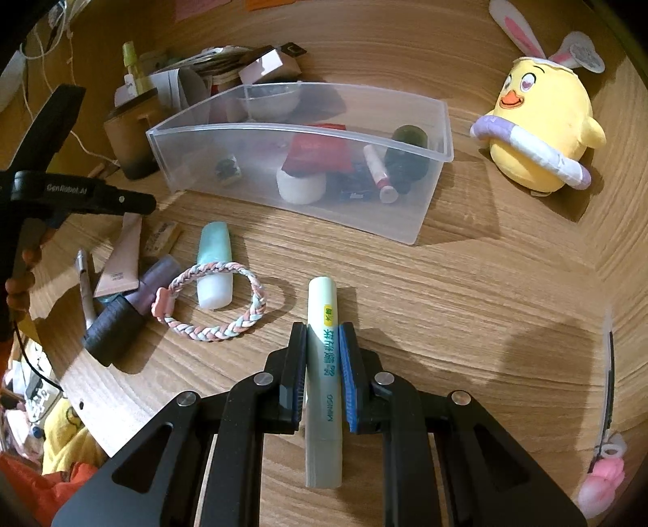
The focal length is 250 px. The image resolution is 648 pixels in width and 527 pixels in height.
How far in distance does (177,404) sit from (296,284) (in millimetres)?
104

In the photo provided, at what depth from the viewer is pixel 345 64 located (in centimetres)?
29.5

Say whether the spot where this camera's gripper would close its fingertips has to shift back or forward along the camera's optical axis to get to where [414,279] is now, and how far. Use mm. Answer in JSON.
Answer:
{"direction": "forward", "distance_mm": 24}

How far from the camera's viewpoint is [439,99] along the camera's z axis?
0.285 metres

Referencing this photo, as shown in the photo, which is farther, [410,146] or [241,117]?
[241,117]

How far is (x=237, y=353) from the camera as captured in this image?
0.418 ft

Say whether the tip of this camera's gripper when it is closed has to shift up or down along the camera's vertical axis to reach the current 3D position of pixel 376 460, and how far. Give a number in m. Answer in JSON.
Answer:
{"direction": "down", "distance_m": 0.052}

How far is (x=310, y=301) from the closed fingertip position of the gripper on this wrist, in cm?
2.1

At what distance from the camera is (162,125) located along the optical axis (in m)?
0.184

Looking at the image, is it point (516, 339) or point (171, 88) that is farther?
point (171, 88)

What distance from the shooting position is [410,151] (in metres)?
0.114

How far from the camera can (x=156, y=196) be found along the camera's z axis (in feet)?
0.778

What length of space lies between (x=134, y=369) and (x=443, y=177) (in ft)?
1.040

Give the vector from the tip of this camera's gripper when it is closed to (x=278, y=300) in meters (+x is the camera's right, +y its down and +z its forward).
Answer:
(-0.025, -0.018, 0.019)

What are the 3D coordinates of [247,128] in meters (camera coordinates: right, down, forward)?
(-0.047, -0.093, 0.142)

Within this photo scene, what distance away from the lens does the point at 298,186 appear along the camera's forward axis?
0.172 metres

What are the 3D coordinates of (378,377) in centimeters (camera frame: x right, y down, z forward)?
(2.0, 3.6, 7.7)

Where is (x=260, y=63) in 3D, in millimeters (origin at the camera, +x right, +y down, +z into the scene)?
(-86, -303, 269)

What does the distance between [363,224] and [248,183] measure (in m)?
0.098

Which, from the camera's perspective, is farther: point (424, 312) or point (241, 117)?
point (241, 117)

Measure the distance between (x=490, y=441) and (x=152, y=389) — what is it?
0.162 meters

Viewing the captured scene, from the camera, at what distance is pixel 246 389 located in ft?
0.231

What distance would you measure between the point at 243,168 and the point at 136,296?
0.122 meters

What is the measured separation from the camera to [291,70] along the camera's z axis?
295mm

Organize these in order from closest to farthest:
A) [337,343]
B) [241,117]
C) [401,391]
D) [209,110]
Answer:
[401,391], [337,343], [209,110], [241,117]

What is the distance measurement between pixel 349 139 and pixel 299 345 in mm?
108

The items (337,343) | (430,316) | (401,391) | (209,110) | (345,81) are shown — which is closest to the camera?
(401,391)
